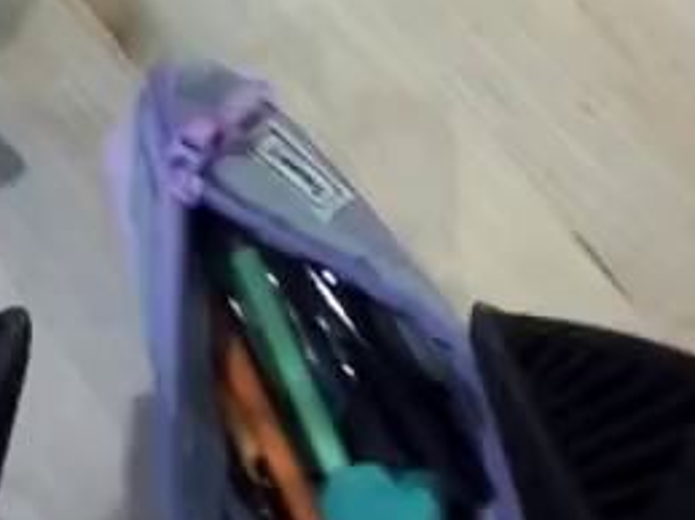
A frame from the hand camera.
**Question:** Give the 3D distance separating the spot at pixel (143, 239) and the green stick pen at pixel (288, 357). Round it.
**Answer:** ~6 centimeters.

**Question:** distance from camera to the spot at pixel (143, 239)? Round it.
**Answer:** ~32 centimeters.

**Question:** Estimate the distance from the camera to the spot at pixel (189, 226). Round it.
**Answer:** ~29 centimeters.

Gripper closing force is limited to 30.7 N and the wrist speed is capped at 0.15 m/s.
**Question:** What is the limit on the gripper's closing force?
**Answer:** The gripper's closing force is limited to 30.7 N.

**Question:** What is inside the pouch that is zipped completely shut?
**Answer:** The pouch is actually open, with pen-like items inside.

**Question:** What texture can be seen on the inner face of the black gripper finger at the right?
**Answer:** It has a row of parallel ridges.

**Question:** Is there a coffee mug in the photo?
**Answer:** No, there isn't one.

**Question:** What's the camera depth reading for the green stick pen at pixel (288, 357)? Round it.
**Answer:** ~34 centimeters.

